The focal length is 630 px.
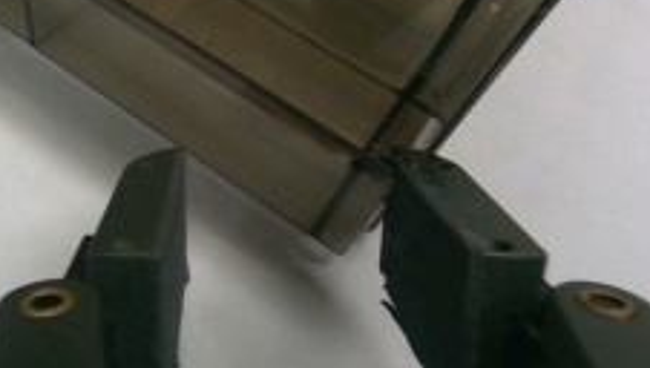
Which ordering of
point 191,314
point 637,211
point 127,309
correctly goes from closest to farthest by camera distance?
point 127,309, point 191,314, point 637,211

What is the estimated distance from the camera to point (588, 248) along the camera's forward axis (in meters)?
0.15

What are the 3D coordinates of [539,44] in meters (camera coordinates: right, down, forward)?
(0.057, -0.038, 0.180)

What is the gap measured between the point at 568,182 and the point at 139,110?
3.97 inches

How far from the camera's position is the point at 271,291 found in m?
0.12

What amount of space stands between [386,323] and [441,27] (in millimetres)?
60

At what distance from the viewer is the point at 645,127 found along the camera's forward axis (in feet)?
0.57

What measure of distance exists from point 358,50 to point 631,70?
0.375ft

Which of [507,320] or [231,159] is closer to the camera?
[507,320]

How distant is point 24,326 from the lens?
0.06 m

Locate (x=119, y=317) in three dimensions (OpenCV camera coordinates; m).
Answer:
(-0.024, 0.015, 0.070)

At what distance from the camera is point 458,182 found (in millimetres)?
86

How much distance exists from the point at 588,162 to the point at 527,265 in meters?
0.10

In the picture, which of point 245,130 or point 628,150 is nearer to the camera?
point 245,130

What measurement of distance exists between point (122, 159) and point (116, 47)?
2.6 cm

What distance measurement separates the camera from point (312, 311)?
122 millimetres

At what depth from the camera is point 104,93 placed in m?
0.13

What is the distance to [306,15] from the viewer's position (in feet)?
0.33

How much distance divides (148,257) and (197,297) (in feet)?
0.17

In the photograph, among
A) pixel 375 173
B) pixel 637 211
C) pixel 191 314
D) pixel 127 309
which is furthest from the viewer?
pixel 637 211

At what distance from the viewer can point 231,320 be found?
0.381 ft

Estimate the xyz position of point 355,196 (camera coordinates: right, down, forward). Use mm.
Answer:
(4, 2, 94)

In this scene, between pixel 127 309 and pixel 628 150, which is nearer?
pixel 127 309
